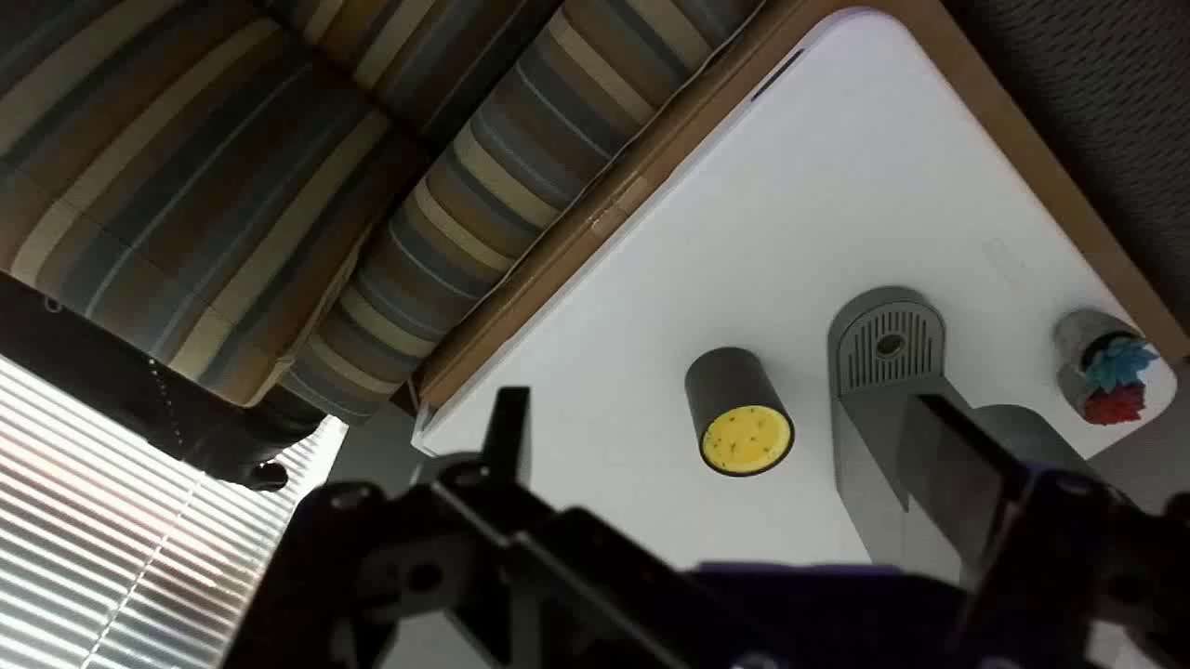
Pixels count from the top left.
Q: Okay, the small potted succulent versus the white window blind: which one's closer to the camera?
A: small potted succulent
